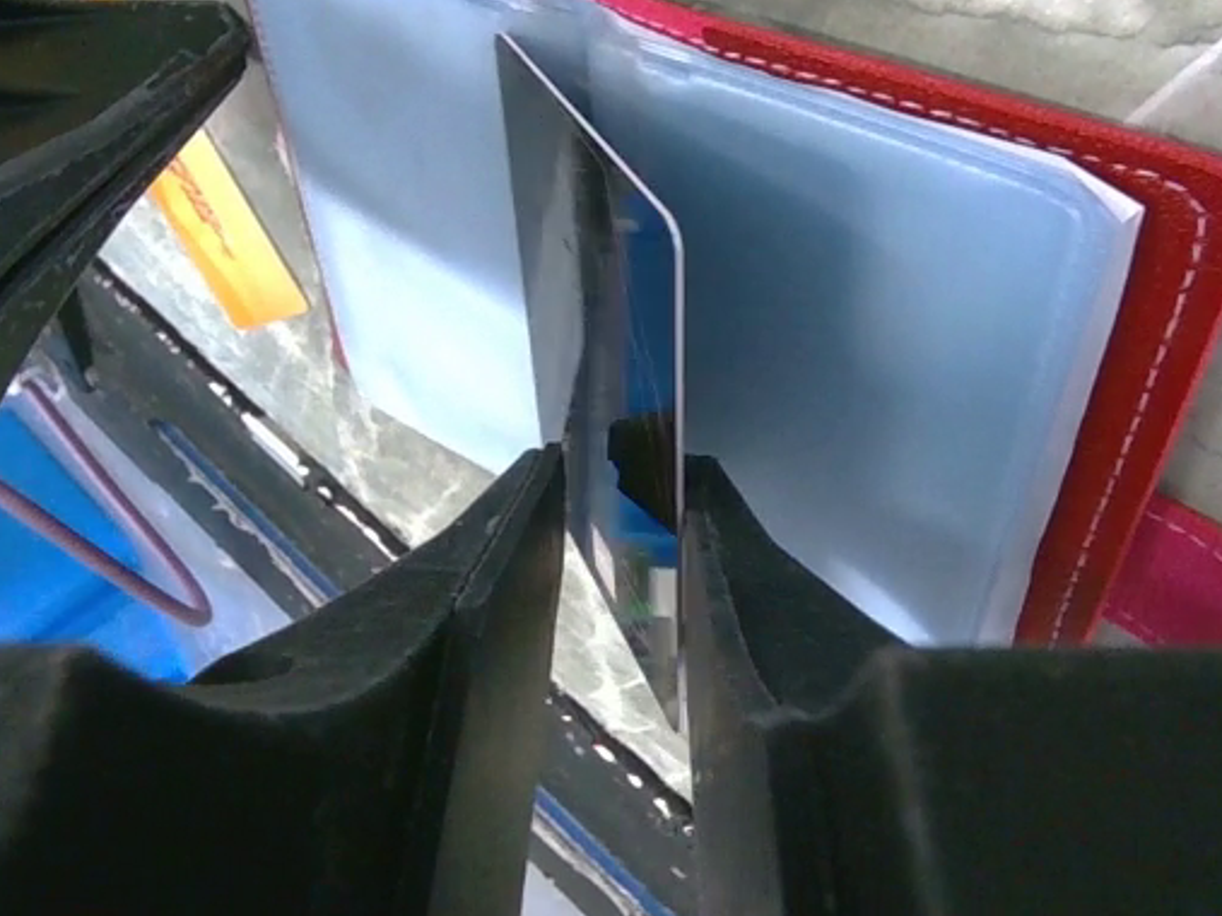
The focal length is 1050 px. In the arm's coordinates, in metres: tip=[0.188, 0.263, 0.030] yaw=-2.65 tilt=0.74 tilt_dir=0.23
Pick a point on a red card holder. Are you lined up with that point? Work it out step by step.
Red card holder: pixel (1196, 194)
Where the gripper would land if lowered straight down: (617, 471)
Gap right in the image ≈ 0.056 m
Gap up in the image ≈ 0.060 m
Image right, in the arm's axes = (cos(yaw), sin(yaw)) = (cos(-2.65), sin(-2.65)) = (-0.882, -0.472)
Image up, in the arm's axes = (-sin(yaw), cos(yaw)) = (0.472, -0.882)
Move = gap right × image right + gap up × image up = 0.056 × (-0.882, -0.472) + 0.060 × (0.472, -0.882) = (-0.021, -0.079) m
Goal = tip + move = (0.188, 0.263) + (-0.021, -0.079) = (0.167, 0.184) m
Length of the move = √((-0.021)² + (-0.079)²) = 0.082 m
Lined up (within 0.02 m)? 0.082 ≥ 0.02, so no
